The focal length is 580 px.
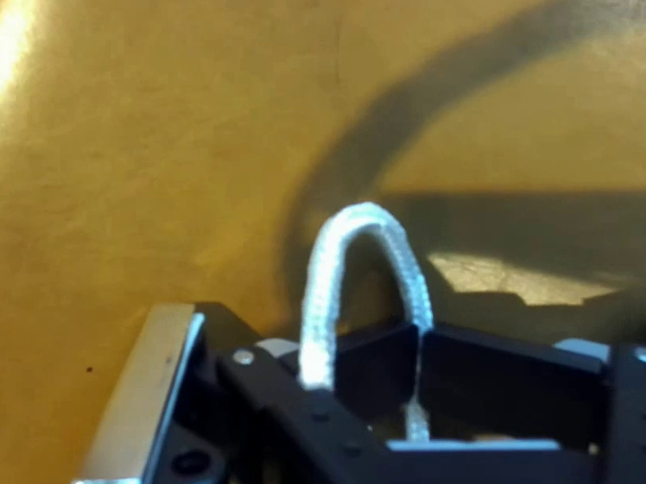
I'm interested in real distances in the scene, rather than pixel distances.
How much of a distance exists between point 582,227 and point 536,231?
0.010 meters

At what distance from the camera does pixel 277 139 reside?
14.2cm

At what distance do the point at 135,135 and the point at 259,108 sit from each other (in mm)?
32

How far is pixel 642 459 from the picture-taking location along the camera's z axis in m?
0.081

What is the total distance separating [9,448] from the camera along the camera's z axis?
0.149m

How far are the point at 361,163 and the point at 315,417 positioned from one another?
0.068 meters

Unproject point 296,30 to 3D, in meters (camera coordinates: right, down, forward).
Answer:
(-0.007, -0.051, 0.141)

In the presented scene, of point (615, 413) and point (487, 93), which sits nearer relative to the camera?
point (615, 413)

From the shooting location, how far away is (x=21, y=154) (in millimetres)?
148

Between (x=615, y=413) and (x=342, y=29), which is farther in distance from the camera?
(x=342, y=29)

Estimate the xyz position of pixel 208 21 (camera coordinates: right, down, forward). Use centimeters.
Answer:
(-2.8, -5.4, 14.3)

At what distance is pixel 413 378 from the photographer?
0.137 m

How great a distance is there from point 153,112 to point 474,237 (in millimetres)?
84

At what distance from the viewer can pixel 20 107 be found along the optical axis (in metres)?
0.148

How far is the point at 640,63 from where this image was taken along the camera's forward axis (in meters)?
0.134

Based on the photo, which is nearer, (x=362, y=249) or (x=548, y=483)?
(x=548, y=483)

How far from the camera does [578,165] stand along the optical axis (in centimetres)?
13.5
